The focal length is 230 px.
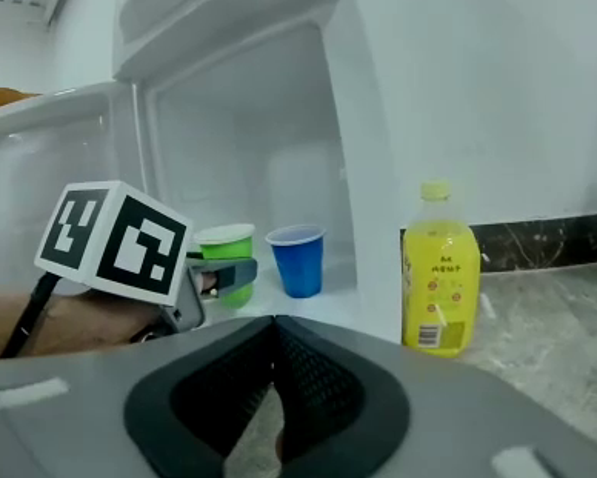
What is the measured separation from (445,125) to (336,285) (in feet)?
1.059

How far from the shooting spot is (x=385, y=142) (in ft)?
0.520

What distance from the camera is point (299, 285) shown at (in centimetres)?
26.6

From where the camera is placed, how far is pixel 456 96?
0.318 metres

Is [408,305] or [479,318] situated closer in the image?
[408,305]

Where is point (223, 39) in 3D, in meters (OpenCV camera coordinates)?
(-0.071, -0.197, 0.174)

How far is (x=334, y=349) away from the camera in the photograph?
0.268 ft

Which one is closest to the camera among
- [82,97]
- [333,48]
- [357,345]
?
[357,345]

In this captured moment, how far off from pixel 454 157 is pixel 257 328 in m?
0.416

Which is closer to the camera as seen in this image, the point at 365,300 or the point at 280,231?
the point at 365,300

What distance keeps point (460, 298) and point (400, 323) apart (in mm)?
68

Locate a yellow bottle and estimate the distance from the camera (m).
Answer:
[442, 271], 0.203 m

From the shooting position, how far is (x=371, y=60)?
0.468ft

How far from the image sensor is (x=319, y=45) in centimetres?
17.2

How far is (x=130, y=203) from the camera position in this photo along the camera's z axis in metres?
0.114

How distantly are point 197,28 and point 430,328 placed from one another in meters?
0.376

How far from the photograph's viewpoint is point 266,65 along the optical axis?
210 mm

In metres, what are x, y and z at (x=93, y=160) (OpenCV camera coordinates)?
(-0.277, -0.099, 0.234)
